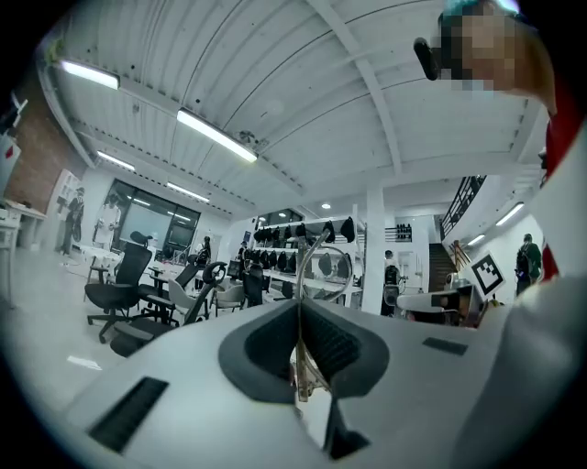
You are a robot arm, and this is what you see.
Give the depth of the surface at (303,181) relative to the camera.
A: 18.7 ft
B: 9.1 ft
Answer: B: 9.1 ft
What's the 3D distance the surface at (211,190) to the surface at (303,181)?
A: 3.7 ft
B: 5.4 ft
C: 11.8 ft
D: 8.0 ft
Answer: D: 8.0 ft
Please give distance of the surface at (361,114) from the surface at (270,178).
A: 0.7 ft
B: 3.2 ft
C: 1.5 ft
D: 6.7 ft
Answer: D: 6.7 ft
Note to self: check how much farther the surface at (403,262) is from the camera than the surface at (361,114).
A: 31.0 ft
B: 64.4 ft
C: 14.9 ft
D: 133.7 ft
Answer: C: 14.9 ft
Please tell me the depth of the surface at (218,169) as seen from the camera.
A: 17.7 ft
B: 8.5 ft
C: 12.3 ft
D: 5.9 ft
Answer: B: 8.5 ft
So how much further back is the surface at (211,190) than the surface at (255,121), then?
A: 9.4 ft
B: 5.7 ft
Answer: B: 5.7 ft
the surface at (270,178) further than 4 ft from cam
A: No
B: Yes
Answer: B: Yes
